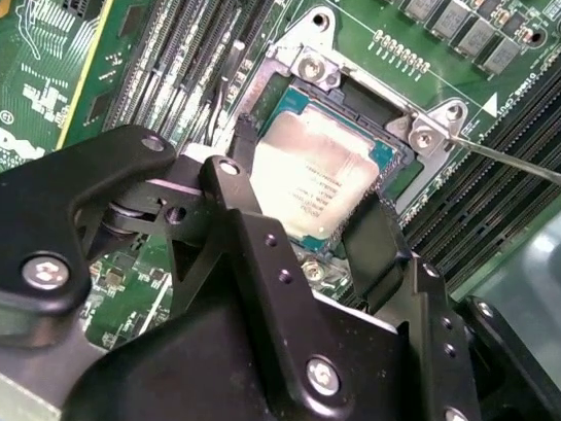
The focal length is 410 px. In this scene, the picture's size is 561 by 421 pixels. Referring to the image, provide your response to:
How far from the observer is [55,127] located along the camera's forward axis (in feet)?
0.50

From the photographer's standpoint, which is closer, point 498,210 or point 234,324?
point 234,324

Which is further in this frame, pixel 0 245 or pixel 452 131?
pixel 452 131

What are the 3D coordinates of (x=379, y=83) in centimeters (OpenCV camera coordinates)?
(3.3, -4.3, 13.7)

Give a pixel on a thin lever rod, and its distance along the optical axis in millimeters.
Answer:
[537, 170], 102 millimeters

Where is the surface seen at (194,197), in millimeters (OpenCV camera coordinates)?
(-22, -3, 105)

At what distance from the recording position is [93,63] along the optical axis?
10.9 cm

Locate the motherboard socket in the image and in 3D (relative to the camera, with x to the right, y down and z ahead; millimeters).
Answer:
(311, 66), at (10, -47, 132)

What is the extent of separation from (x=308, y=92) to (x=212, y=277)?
77 millimetres

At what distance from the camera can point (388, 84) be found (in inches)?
5.48

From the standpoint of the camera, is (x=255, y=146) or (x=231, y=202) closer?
(x=231, y=202)

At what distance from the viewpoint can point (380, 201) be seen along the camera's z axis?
0.471 ft

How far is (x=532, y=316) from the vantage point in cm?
15.2

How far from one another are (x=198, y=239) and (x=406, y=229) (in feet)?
0.30

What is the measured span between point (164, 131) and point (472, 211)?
0.400 ft

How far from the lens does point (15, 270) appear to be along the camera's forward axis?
59 millimetres

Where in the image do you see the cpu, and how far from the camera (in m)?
(320, 180), 0.148 m

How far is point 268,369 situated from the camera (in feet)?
0.21

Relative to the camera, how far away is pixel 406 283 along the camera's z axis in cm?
11.2

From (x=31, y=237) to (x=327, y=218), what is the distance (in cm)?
10.8
